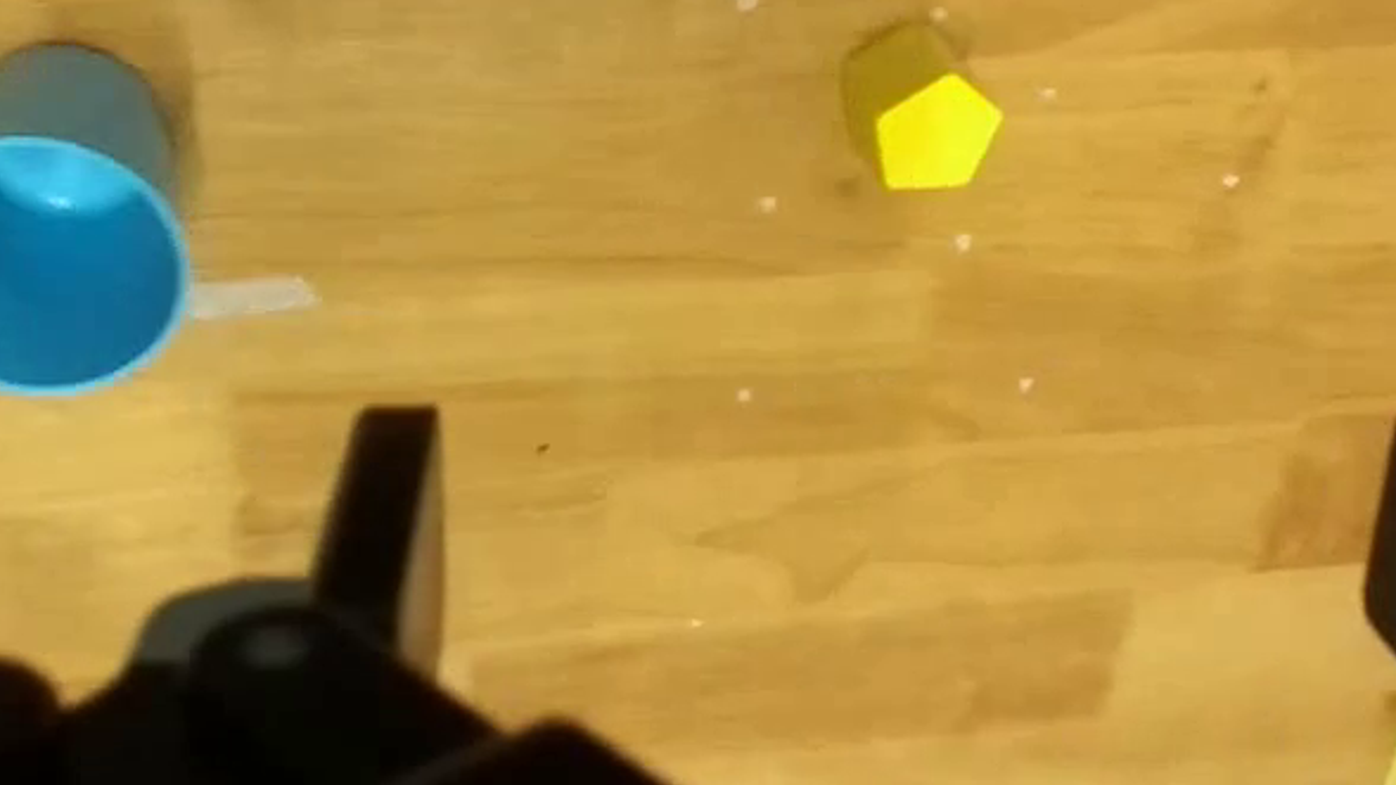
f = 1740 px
Q1. Would sliding the yellow cube at (927, 115) a little leftward in the image bring it nearer to the blue cup?
A1. Yes.

Q2. After rotating the picture half a turn, is the yellow cube at (927, 115) on the left or right of the blue cup?
A2. Left.

